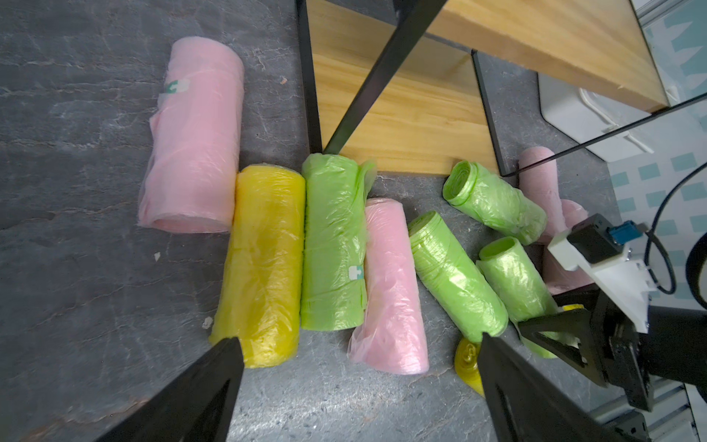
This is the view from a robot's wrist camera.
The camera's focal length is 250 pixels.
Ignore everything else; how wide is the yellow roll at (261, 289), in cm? 5.3 cm
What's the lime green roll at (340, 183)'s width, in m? 0.050 m
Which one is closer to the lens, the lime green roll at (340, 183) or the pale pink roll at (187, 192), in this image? the pale pink roll
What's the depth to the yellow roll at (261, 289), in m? 0.169 m
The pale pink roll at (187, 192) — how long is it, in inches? 5.5 in
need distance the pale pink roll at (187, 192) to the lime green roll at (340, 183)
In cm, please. 10.7 cm
